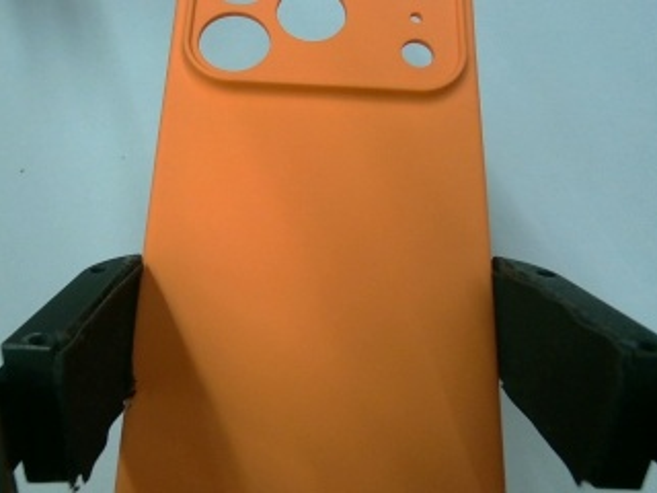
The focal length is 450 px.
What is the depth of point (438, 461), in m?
0.075
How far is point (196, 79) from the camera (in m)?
0.092
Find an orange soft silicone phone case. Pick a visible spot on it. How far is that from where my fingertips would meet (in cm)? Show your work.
Where the fingertips would meet: at (304, 272), depth ≈ 11.2 cm
Orange soft silicone phone case: at (319, 381), depth ≈ 7.8 cm
Ahead = object depth - fingertip depth = 7.8 - 11.2 = -3.4 cm
Right of the fingertips ≈ 0.0 cm
Down from the fingertips ≈ 1.7 cm
Straight-line distance = √(ahead² + right² + down²) = √((-3.4)² + 0.0² + 1.7²) = 3.8 cm
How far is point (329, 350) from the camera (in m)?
0.079
